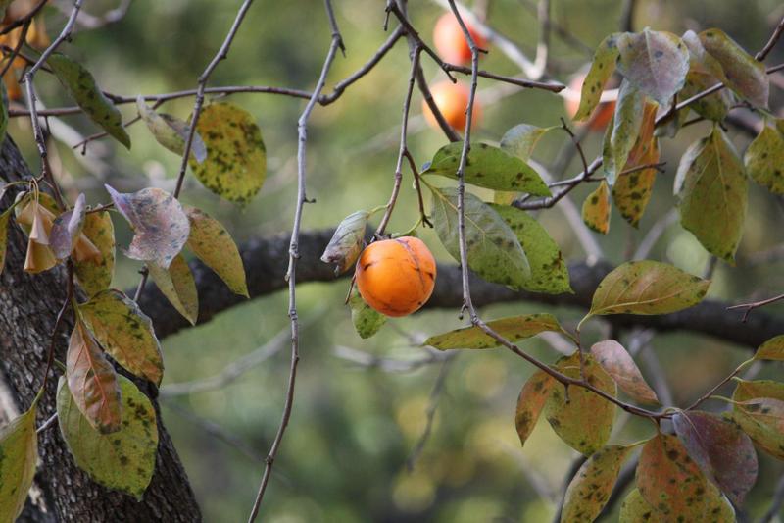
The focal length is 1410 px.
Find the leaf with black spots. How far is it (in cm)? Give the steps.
Position in the image: (713, 194)
Edges: (713, 126), (719, 257)
Apparent span = √((719 - 713)² + (257 - 126)²) = 131 px
True span ≈ 9.7 cm
Depth = focal length × true span / apparent span = 1410 × 9.7 / 131 = 104.4 cm
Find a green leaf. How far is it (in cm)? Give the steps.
Position in the image: (500, 328)
Edges: (423, 343), (557, 321)
Apparent span = √((557 - 423)² + (343 - 321)²) = 136 px
True span ≈ 8.8 cm
Depth = focal length × true span / apparent span = 1410 × 8.8 / 136 = 91.2 cm
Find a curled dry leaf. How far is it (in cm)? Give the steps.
Position in the image: (153, 224)
Edges: (108, 185), (173, 258)
Apparent span = √((173 - 108)² + (258 - 185)²) = 98 px
True span ≈ 5.9 cm
Depth = focal length × true span / apparent span = 1410 × 5.9 / 98 = 84.9 cm
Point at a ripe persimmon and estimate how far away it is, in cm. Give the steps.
Position in the image: (396, 275)
Edges: (364, 299), (429, 250)
Apparent span = √((429 - 364)² + (299 - 250)²) = 81 px
True span ≈ 5.3 cm
Depth = focal length × true span / apparent span = 1410 × 5.3 / 81 = 92.3 cm
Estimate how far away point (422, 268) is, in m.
0.917
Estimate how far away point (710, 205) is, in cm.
103.6
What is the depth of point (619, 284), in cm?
95.3
